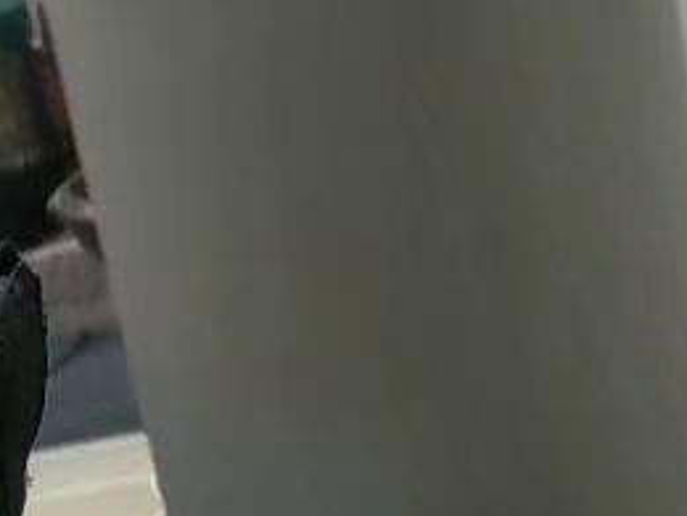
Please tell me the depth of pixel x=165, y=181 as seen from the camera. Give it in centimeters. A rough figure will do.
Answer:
Roughly 6 cm.
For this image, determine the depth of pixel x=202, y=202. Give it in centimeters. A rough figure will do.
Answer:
Looks like 6 cm.
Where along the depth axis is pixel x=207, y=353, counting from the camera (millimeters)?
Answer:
It's roughly 62 mm from the lens.
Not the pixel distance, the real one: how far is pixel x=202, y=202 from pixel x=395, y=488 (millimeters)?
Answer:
Somewhere around 20 mm.
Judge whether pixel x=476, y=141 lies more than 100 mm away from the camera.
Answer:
no
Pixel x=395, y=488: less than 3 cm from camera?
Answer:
no
